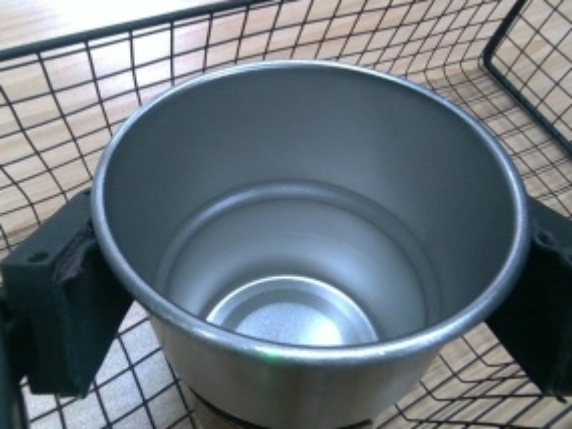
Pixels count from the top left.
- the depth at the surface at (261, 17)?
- About 25.4 cm from the camera.
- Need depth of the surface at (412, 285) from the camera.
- 10.9 cm from the camera.
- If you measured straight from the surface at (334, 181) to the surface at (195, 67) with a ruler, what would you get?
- About 14.5 cm, straight-line.
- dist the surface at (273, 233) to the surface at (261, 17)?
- I'd say 17.8 cm.
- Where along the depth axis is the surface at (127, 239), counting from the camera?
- Around 8.0 cm.
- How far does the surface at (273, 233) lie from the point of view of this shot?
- Depth: 12.4 cm.
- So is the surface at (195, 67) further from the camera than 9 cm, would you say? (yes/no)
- Yes
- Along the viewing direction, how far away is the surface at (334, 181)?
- Roughly 11.5 cm.
